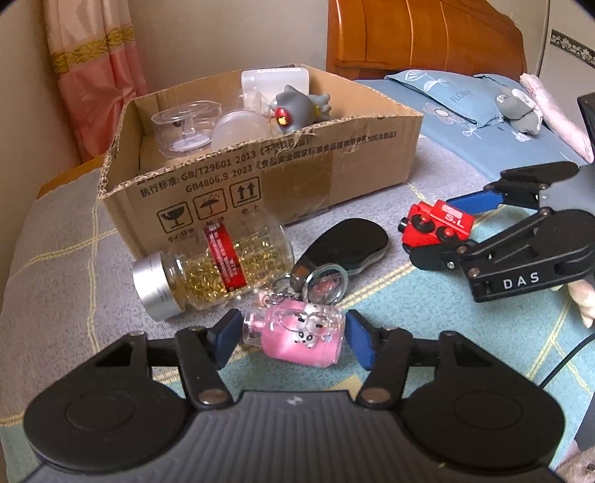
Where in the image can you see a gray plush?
[519,110]

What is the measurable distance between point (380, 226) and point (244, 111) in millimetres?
144

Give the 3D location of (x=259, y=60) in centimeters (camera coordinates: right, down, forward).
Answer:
(-13.6, -72.2, 87.6)

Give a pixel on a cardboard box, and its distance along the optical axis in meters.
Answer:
(335,167), 0.196 meters

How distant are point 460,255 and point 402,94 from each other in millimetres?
893

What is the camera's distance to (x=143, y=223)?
5.89 inches

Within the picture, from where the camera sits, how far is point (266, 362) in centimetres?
14.6

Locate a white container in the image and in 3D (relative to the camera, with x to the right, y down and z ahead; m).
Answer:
(275, 82), at (-0.023, -0.203, 0.294)

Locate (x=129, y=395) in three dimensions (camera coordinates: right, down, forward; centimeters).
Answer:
(-4.1, 3.6, 5.2)

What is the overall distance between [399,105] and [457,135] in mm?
568

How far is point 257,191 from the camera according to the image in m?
0.18

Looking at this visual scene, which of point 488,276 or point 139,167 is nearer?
point 488,276

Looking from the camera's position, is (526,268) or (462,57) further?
(462,57)

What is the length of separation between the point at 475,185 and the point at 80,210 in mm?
447

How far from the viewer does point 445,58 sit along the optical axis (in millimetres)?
946

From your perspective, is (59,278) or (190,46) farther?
(190,46)

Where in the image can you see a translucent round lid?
(240, 128)

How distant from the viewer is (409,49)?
86.7 cm

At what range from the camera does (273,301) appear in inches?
5.49

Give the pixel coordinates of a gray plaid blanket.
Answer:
[56,238]

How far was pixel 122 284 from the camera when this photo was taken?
178mm

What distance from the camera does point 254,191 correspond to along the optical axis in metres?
0.18

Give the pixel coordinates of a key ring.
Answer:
[327,284]
